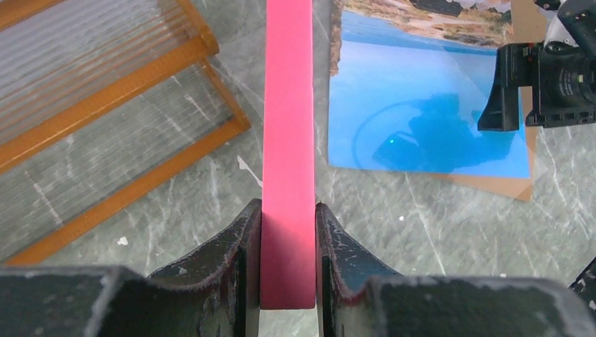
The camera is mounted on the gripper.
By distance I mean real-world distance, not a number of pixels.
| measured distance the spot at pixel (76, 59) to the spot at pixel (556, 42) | 22.3 in. |
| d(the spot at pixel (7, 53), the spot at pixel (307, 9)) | 13.9 in. |
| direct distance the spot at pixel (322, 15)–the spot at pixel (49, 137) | 15.7 in. |
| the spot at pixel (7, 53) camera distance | 13.5 in. |
